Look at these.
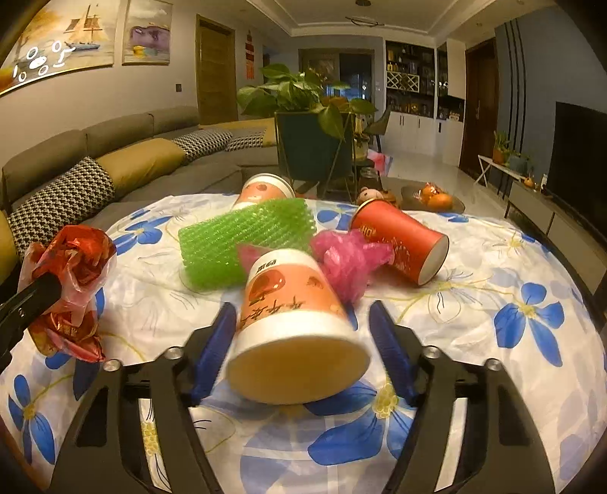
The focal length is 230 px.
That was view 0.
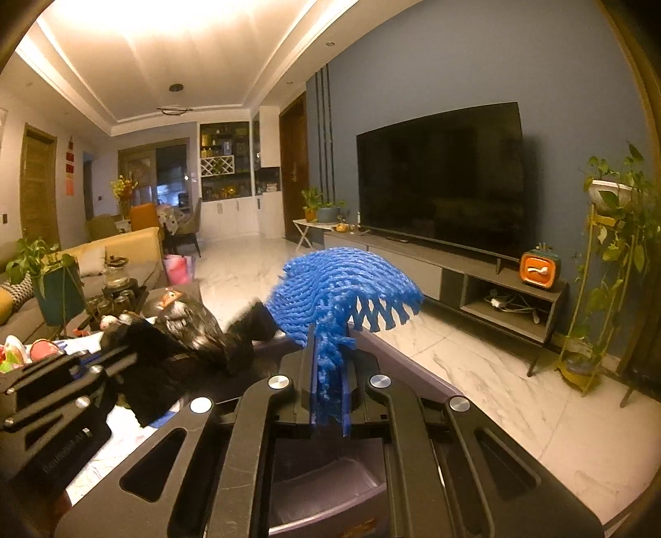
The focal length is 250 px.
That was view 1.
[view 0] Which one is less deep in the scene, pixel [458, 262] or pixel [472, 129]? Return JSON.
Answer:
{"result": "pixel [458, 262]"}
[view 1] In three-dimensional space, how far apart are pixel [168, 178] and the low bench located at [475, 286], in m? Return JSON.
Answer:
{"result_m": 5.08}
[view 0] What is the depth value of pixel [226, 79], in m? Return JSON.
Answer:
{"result_m": 2.53}
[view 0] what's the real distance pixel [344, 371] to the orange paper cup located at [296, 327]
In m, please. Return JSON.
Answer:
{"result_m": 0.03}
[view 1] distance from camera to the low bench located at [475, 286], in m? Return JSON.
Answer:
{"result_m": 1.17}
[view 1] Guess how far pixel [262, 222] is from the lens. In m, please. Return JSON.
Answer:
{"result_m": 4.57}
